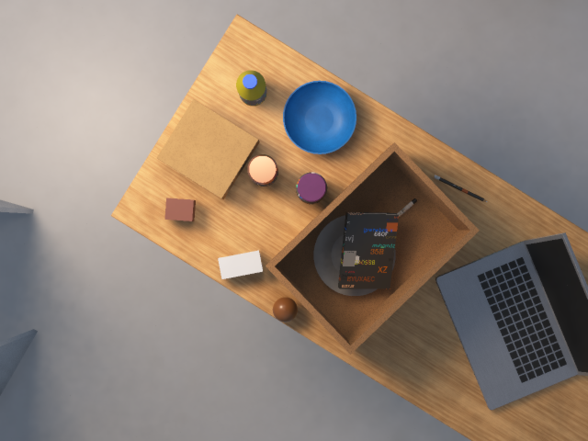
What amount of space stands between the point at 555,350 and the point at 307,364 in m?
1.085

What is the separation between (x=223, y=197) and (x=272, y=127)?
19.8cm

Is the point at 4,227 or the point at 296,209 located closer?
the point at 296,209

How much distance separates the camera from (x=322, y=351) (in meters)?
3.400

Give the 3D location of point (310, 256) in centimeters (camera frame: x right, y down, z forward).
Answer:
(3.7, 8.3, 248.8)

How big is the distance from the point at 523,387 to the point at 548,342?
11.7 centimetres

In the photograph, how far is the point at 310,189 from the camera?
235.8cm

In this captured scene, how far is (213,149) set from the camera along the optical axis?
2416 mm

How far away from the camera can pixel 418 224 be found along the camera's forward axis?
2489 millimetres

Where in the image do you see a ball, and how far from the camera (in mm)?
(285, 310), 2433 mm

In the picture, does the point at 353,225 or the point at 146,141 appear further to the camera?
the point at 146,141

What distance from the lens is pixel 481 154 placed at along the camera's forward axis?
3405 mm

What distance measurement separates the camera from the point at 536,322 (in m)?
2.478

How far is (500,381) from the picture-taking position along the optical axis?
8.128 ft

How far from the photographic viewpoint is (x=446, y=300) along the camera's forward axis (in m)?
2.479

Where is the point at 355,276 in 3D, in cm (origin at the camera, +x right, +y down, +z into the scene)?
(13.6, 12.4, 243.4)

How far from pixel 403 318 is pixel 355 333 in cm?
13.5
